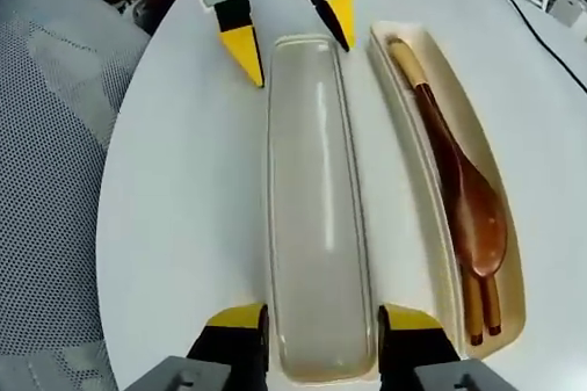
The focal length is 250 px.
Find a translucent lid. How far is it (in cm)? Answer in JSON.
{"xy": [321, 304], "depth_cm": 11.9}
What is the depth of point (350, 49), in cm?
17.2
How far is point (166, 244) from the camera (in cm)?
13.2
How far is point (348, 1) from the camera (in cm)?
13.3
